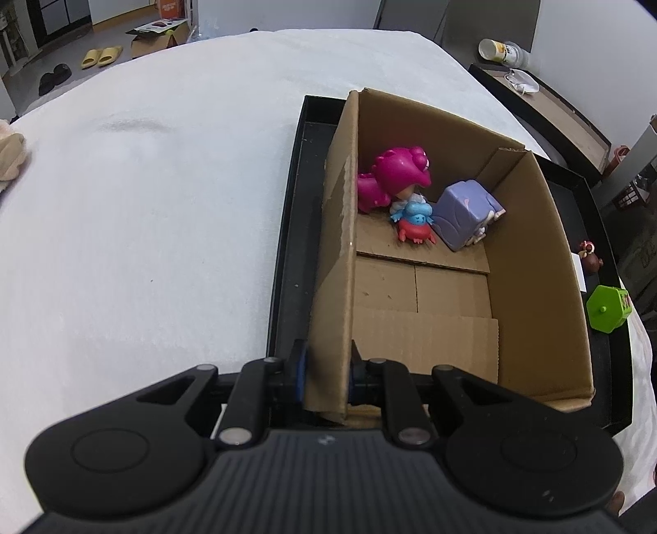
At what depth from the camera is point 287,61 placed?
347 mm

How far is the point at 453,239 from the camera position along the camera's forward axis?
0.22 metres

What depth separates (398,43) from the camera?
0.43m

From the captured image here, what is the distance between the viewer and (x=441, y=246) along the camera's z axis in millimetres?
226

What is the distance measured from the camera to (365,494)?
4.3 centimetres

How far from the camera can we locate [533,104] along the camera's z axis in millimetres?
504

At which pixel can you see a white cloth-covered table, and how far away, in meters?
[144, 206], 0.220 meters

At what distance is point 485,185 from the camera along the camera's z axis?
0.22 metres

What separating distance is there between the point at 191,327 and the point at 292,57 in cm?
38.5

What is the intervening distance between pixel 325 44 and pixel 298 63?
0.299ft

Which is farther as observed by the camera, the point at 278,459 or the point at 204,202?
the point at 204,202

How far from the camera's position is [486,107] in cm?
37.8

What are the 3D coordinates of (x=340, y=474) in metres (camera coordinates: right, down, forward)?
(0.003, 0.037, 0.048)

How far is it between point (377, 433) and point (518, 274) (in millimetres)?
184

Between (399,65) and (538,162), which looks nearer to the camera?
(538,162)

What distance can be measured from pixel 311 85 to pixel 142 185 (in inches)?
9.18

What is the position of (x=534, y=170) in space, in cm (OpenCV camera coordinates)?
(15.2, -7.5, 17.4)

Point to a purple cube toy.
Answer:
[464, 214]

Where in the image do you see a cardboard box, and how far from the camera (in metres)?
[534, 288], 0.171 metres

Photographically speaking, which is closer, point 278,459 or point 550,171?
point 278,459

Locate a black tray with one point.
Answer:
[288, 247]
